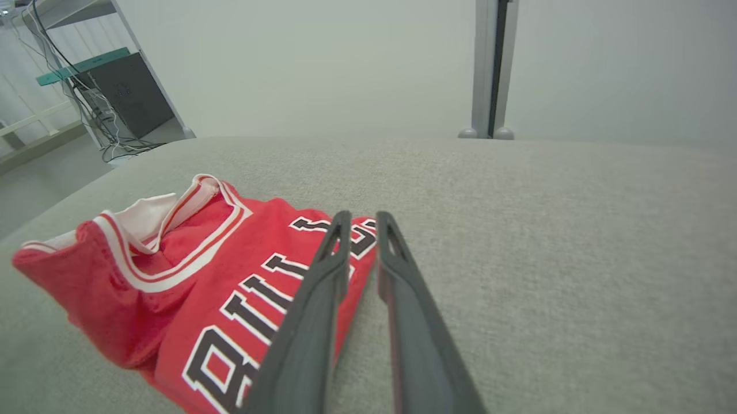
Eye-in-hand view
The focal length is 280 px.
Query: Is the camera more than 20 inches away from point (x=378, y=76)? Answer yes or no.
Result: Yes
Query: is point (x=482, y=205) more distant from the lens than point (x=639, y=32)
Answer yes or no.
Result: No
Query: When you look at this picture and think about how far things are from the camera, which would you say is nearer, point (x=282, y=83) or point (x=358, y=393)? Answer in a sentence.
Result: It's point (x=358, y=393).
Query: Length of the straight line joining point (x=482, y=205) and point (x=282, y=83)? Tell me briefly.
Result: roughly 25.5 inches
